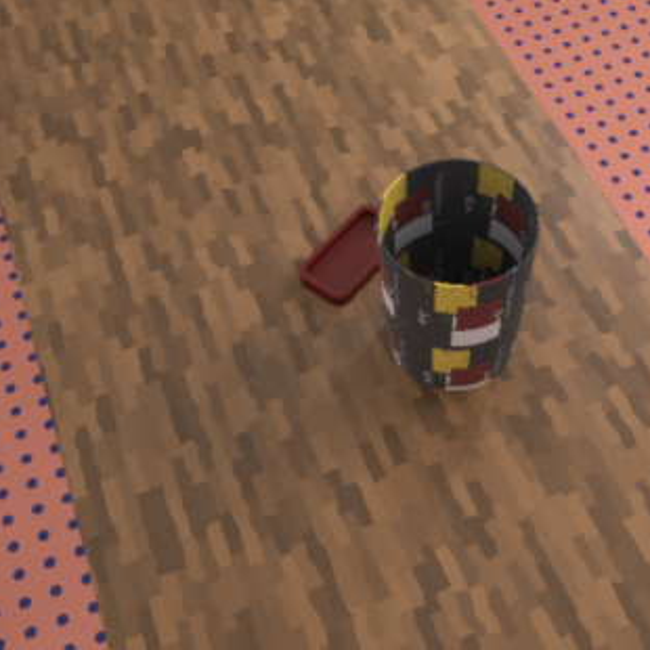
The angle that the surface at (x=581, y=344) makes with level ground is 0 deg.
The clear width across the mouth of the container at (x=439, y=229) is 12.5 centimeters.
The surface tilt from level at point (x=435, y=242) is 87 deg.
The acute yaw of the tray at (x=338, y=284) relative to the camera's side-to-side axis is 50 deg.
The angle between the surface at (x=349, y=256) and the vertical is 90 deg.
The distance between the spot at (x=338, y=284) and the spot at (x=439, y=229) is 12.2 centimeters.
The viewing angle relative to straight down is 33 deg.
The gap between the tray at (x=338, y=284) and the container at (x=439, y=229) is 4.0 centimeters.
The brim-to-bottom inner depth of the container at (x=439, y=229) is 16.8 centimeters.
